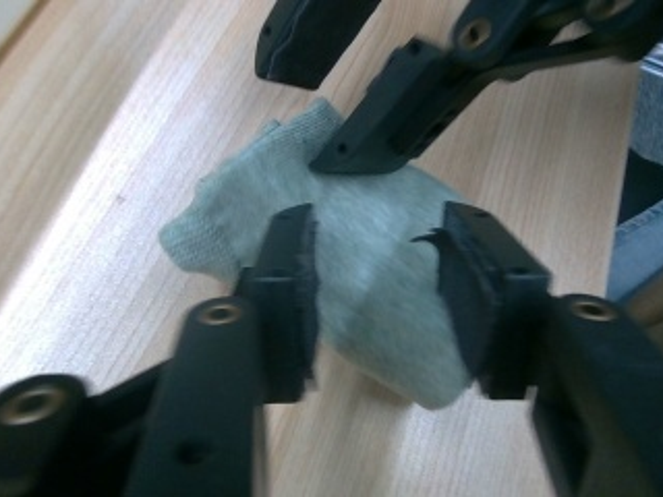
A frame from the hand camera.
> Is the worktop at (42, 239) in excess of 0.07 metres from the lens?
Yes.
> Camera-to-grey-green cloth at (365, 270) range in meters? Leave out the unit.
0.101
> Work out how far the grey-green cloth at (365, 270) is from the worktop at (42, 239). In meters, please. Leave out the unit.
0.103
